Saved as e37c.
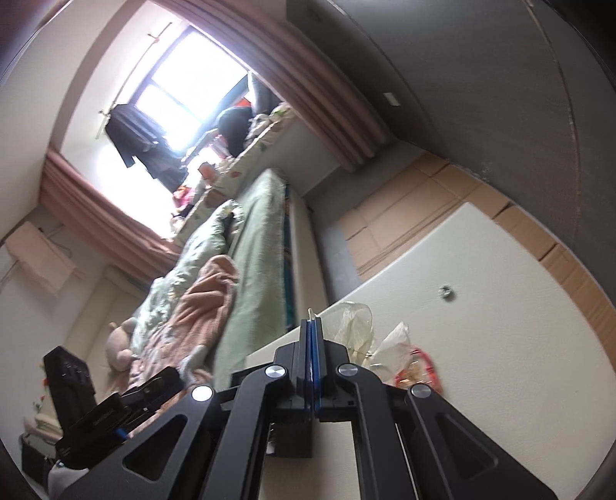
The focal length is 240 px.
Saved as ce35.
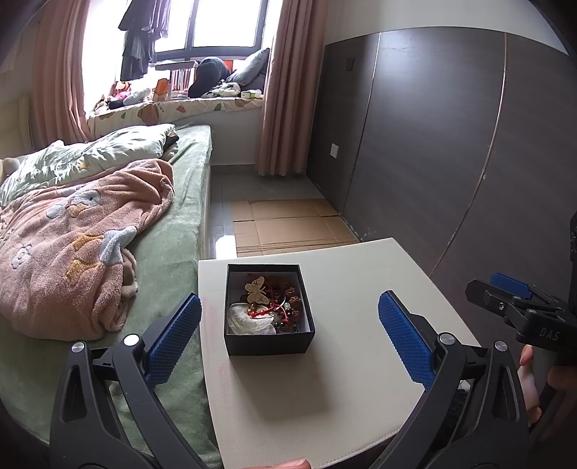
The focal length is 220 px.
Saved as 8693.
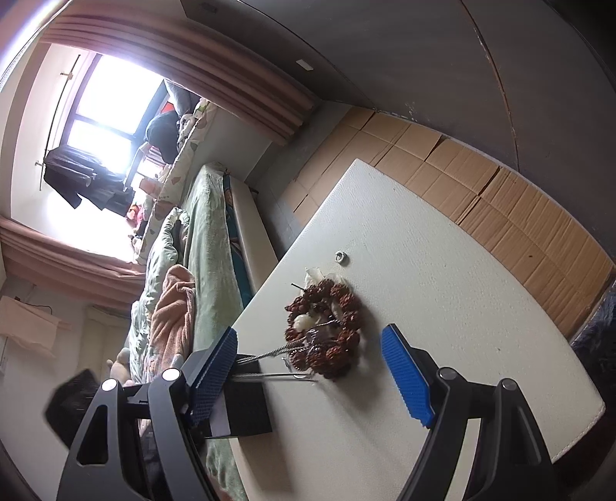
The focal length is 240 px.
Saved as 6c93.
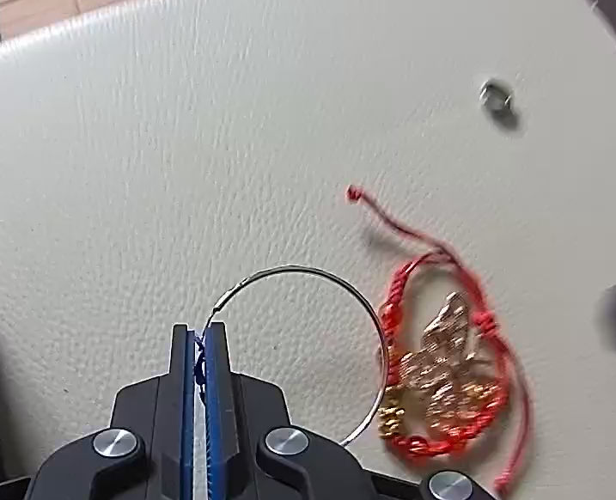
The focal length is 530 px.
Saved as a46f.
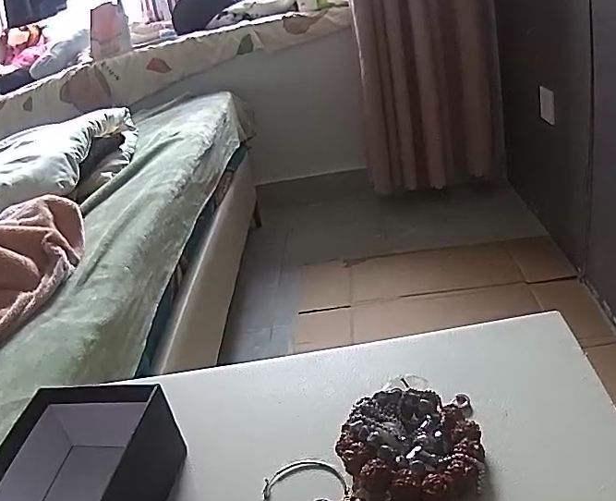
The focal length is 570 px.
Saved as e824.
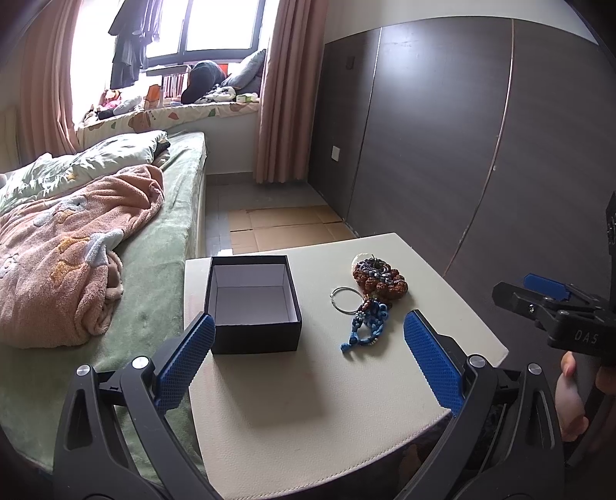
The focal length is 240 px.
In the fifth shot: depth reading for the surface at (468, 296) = 129.6 centimeters
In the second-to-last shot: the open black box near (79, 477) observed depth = 36.3 centimeters
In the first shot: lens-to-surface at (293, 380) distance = 7.6 centimeters
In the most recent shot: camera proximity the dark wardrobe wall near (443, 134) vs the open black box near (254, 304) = the open black box
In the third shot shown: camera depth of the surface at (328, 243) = 27.7 centimeters
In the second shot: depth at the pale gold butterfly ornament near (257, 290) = 30.8 centimeters
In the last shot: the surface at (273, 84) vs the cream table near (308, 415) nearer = the cream table near (308, 415)
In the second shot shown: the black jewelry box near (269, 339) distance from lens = 23.1 centimeters
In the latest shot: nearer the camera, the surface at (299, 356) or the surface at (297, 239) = the surface at (299, 356)
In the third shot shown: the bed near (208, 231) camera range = 81.8 centimeters
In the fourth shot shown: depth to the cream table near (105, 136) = 15.5 centimeters
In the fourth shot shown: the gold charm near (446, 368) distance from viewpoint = 15.2 centimeters
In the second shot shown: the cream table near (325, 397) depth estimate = 21.5 centimeters
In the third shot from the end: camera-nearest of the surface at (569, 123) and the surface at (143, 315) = the surface at (143, 315)
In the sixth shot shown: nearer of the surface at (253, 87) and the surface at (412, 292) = the surface at (412, 292)
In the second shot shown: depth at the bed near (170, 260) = 37.4 centimeters
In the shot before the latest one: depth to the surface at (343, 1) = 169.1 centimeters
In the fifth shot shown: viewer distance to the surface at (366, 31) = 157.9 centimeters
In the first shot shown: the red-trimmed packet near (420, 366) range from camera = 19.5 centimeters
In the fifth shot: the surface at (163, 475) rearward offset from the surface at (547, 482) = 5.1 centimeters
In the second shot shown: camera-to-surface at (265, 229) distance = 125.2 centimeters
